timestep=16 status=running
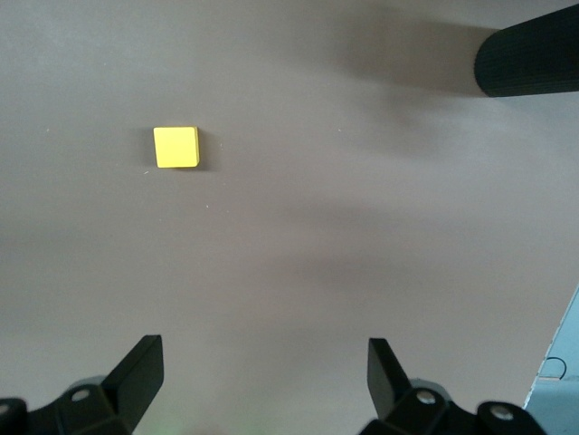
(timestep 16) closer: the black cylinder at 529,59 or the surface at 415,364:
the black cylinder at 529,59
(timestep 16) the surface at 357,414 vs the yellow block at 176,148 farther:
the surface at 357,414
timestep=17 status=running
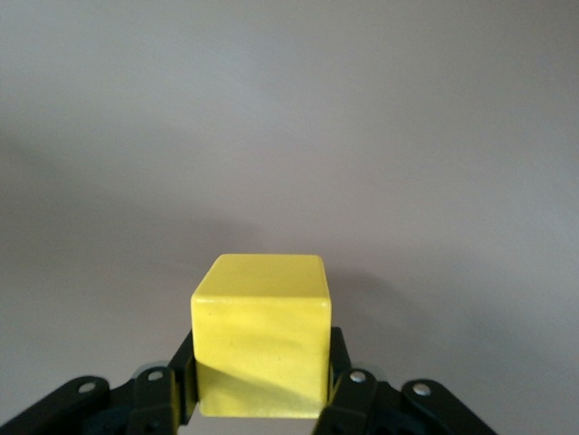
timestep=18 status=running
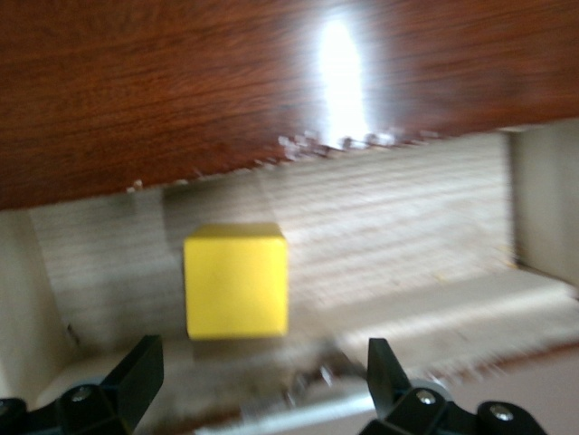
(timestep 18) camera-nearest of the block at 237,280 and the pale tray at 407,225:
the block
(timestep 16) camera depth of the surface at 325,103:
50.2 cm
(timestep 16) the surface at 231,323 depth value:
57.6 cm
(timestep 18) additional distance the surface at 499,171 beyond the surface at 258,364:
4.0 cm
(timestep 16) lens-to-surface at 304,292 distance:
58.2 cm
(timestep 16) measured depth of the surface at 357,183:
54.4 cm
